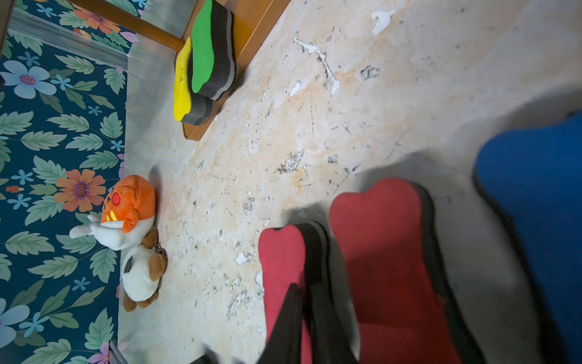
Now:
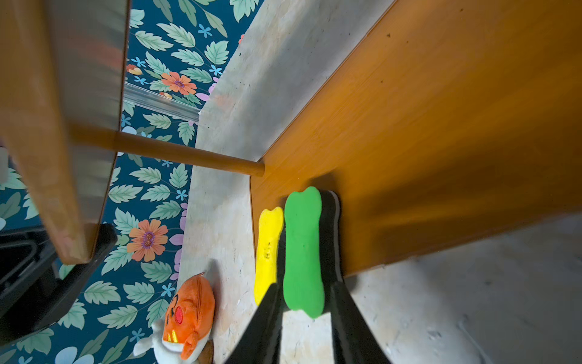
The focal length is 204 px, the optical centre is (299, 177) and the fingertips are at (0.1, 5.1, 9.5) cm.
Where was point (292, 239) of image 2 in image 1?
[194, 44]
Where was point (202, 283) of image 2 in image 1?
[140, 177]
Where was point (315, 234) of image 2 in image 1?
[206, 22]
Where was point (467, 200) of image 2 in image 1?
out of view
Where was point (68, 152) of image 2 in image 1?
out of view
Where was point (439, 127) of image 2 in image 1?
out of view
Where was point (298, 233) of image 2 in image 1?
[199, 37]
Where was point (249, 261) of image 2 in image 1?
[180, 135]
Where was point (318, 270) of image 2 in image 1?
[210, 43]
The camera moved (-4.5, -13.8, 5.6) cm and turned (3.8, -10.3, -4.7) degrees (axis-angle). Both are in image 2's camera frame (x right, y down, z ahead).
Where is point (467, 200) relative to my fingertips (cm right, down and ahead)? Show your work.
Match in image 1: out of view, so can't triangulate
Estimated depth ≈ 8.7 cm
Right of the camera = (x − centre x) × depth ÷ focal length = (467 − 299) × 8.7 ÷ 204 = 7.2 cm
Down from the camera = (y − centre y) × depth ÷ focal length = (200 − 177) × 8.7 ÷ 204 = 1.0 cm
Offset = (right, down, depth) − fingertips = (7.2, 1.0, 8.7) − (0.1, 5.1, 9.5) = (7.1, -4.1, -0.8) cm
If I closed now, would that point be between the fingertips? no
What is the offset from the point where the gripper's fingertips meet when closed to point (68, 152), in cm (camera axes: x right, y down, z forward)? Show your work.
Match in image 1: out of view, so can't triangulate
Estimated depth ≈ 7.8 cm
Right of the camera = (x − centre x) × depth ÷ focal length = (68 − 299) × 7.8 ÷ 204 = -8.8 cm
Down from the camera = (y − centre y) × depth ÷ focal length = (152 − 177) × 7.8 ÷ 204 = -1.0 cm
Offset = (right, down, depth) − fingertips = (-8.8, -1.0, 7.8) − (0.1, 5.1, 9.5) = (-8.9, -6.1, -1.7) cm
If I closed now, would that point be between the fingertips? no
